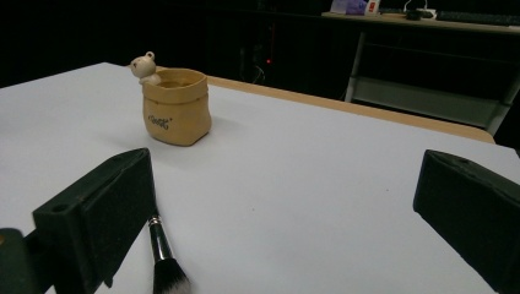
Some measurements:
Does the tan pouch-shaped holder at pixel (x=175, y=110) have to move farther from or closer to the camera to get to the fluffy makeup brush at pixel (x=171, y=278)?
closer
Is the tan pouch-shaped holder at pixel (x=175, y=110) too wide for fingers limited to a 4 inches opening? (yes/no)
no
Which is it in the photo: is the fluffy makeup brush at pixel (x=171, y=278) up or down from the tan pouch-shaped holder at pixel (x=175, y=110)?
down
